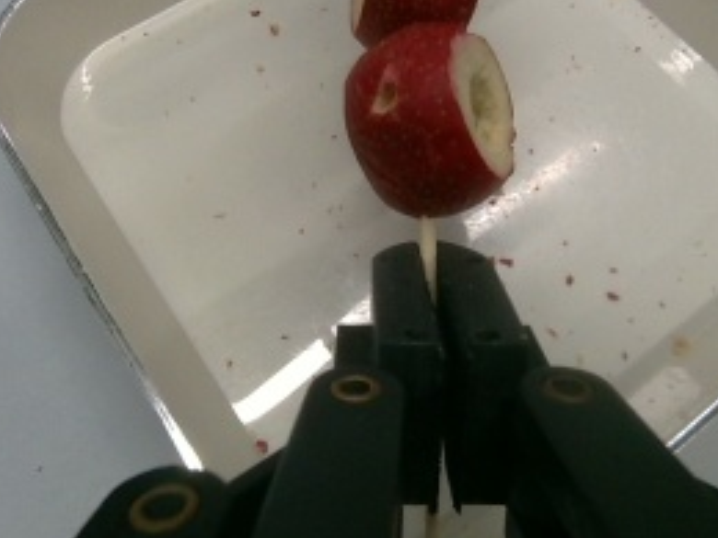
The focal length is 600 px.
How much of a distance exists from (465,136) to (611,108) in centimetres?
7.2

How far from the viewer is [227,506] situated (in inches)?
2.29

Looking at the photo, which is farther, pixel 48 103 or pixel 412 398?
pixel 48 103

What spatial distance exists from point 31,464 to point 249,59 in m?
0.098

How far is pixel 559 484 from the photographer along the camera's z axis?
6.0 cm

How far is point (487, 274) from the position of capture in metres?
0.093

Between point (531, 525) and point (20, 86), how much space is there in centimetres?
12.8

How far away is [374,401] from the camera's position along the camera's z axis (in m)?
0.069

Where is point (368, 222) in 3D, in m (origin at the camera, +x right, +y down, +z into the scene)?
(0.002, -0.010, 0.127)

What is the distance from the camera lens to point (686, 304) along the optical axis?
0.122 m

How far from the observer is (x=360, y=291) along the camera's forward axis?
0.122m

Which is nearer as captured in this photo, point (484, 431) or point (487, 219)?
point (484, 431)

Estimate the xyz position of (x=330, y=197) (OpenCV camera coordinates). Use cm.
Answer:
(-0.6, -1.5, 12.9)

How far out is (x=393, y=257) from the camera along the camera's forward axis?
0.327 ft

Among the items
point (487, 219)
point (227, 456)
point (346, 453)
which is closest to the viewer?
point (346, 453)

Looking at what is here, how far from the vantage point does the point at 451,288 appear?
9.0cm

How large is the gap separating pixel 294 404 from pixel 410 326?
0.043 meters

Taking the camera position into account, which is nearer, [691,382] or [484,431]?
[484,431]

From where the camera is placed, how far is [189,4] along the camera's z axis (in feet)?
0.481

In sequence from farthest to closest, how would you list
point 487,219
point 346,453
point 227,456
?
point 487,219
point 227,456
point 346,453

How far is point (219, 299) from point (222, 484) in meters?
0.066

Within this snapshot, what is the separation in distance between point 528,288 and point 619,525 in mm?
75

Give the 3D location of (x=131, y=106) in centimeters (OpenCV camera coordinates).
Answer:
(-5.2, -3.7, 13.7)
